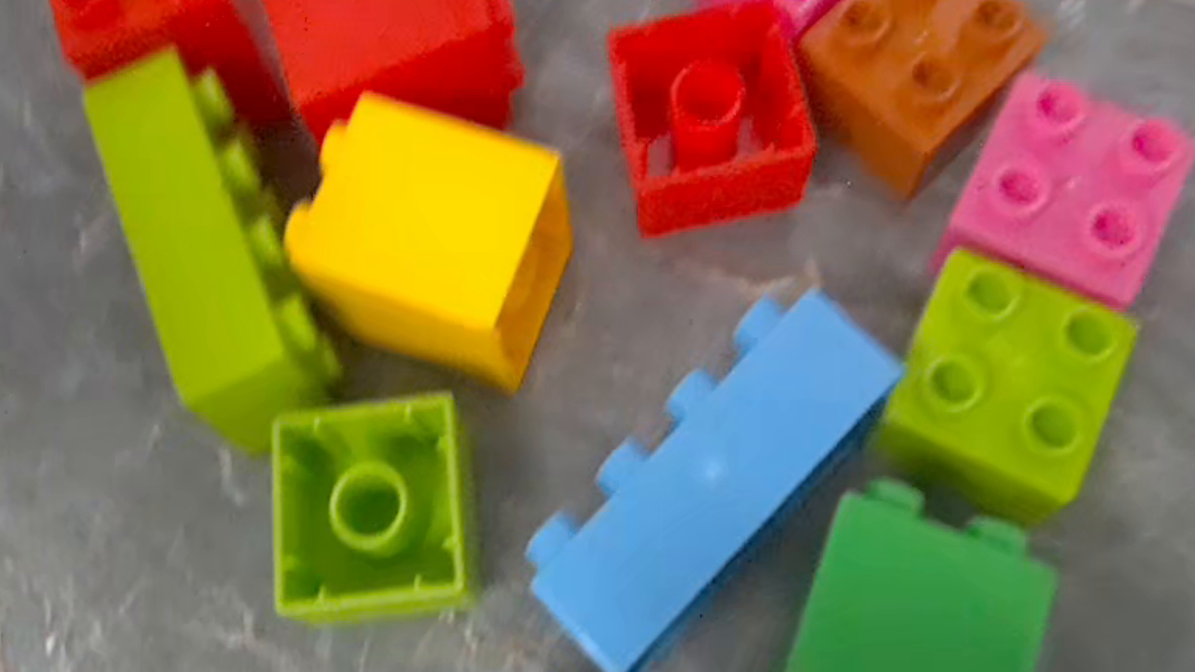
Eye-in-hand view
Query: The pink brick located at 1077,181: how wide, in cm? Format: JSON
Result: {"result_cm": 3}
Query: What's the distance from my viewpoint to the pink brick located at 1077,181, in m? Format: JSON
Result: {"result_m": 0.18}
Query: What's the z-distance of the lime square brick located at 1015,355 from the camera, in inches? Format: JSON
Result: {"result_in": 7}
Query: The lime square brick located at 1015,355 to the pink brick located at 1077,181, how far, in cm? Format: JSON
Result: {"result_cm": 3}
